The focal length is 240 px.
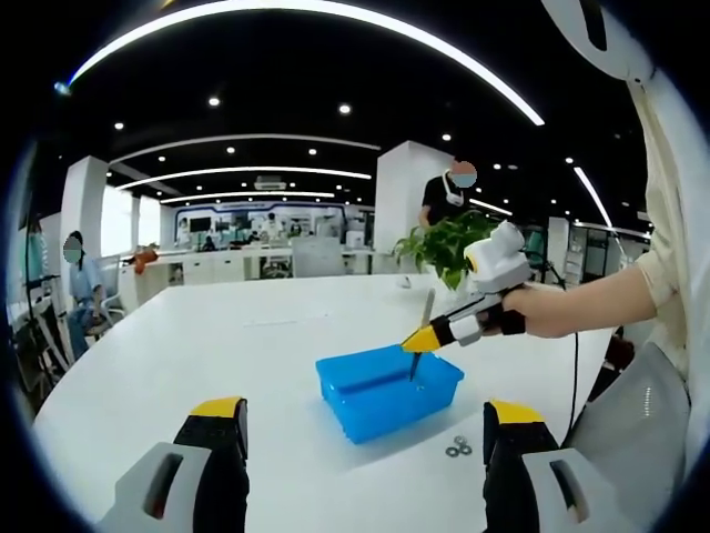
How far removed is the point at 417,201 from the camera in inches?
117.78

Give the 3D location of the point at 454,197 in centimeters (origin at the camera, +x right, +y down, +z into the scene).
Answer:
(61.6, -66.1, 152.1)

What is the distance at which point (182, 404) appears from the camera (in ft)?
0.730

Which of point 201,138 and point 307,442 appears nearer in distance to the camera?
point 307,442

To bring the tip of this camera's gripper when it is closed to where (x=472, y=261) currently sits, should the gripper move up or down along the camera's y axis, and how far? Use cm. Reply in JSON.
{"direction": "up", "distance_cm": 9.2}

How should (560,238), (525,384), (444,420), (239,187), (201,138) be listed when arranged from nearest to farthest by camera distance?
(444,420)
(525,384)
(201,138)
(560,238)
(239,187)

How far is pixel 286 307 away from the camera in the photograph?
27.22 inches

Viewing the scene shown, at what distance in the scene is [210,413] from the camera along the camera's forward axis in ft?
0.245

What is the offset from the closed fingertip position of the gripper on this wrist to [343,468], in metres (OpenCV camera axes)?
(-0.029, 0.123, 0.072)

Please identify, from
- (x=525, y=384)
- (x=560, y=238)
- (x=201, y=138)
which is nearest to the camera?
(x=525, y=384)

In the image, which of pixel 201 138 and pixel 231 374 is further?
pixel 201 138

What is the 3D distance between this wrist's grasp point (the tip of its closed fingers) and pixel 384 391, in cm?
22.4

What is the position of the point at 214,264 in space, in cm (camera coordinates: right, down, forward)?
(-170.4, -26.7, 218.7)

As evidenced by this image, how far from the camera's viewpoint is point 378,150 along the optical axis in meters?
3.542

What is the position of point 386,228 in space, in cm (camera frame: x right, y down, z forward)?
(27.0, -91.3, 344.4)

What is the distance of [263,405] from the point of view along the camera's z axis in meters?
0.267

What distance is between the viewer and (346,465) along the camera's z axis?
19.1 centimetres

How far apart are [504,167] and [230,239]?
5.727 meters

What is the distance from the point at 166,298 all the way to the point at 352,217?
484.2 centimetres

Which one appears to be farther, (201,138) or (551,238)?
(551,238)

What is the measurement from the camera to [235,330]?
19.25 inches

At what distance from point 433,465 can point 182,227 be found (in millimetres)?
5990

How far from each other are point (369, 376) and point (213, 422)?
0.289 m

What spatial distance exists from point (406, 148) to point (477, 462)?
3.475 m

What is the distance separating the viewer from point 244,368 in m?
0.349

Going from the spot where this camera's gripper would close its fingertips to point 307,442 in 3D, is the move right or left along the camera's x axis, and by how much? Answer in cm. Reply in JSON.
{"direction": "left", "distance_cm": 7.2}

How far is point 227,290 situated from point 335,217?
4.516 metres
